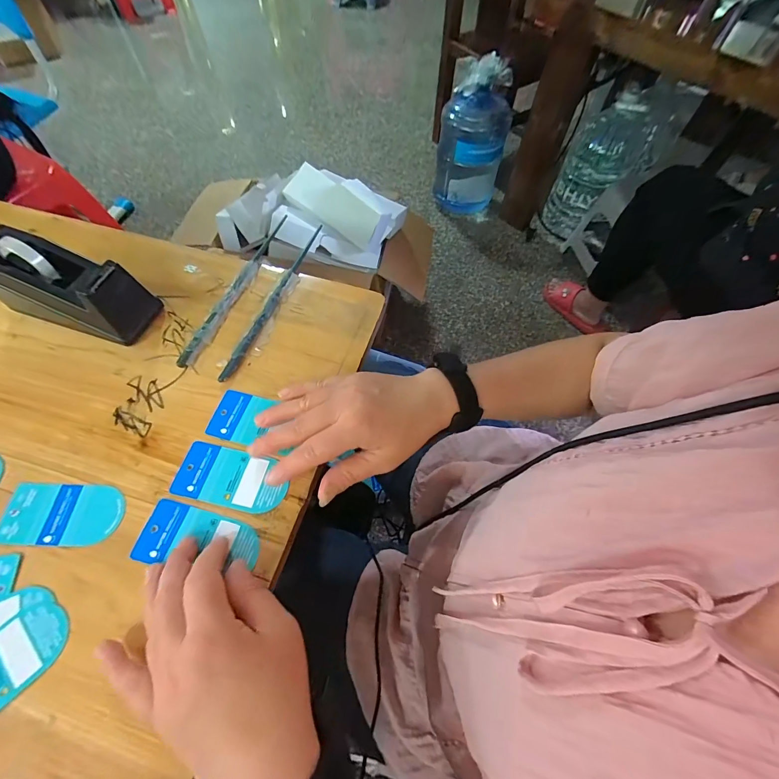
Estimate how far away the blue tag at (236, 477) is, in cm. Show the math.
Endpoints: (180, 465), (287, 491)
Actual size ~ 9.3 cm
Size in the image = sqrt((287 - 180)**2 + (491 - 465)**2) = 110 px
Focal length ~ 360 px
Depth = focal length * actual size / size in the image = 360 * 9.3 / 110 = 30.4 cm
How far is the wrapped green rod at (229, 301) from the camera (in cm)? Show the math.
Endpoints: (284, 221), (180, 367)
Actual size ~ 19.9 cm
Size in the image = sqrt((284 - 180)**2 + (367 - 221)**2) = 179 px
Depth = focal length * actual size / size in the image = 360 * 19.9 / 179 = 40.0 cm
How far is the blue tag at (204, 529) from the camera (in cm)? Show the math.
Endpoints: (143, 528), (257, 560)
Actual size ~ 9.2 cm
Size in the image = sqrt((257 - 143)**2 + (560 - 528)**2) = 118 px
Depth = focal length * actual size / size in the image = 360 * 9.2 / 118 = 28.1 cm
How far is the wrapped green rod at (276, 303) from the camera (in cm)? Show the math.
Endpoints: (321, 227), (221, 382)
Actual size ~ 20.2 cm
Size in the image = sqrt((321 - 221)**2 + (382 - 227)**2) = 184 px
Depth = focal length * actual size / size in the image = 360 * 20.2 / 184 = 39.5 cm
